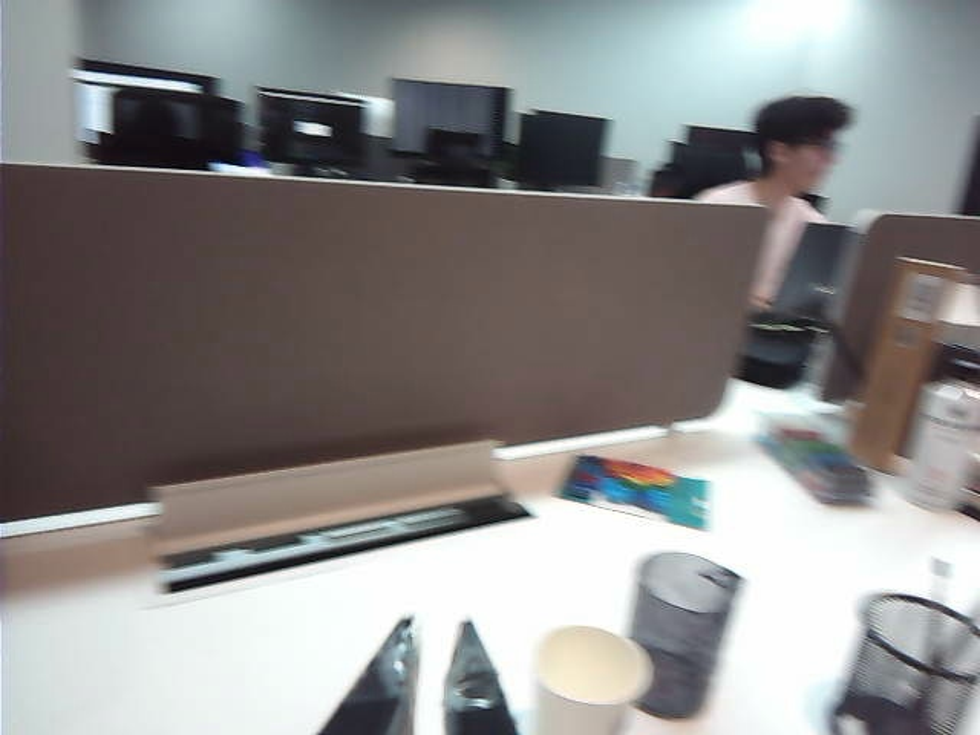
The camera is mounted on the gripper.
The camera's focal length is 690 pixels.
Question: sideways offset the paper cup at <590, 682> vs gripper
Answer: 2.6 inches to the right

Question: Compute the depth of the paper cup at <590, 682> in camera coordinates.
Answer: 19.0 inches

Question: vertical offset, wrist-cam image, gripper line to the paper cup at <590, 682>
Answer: 13.5 inches down

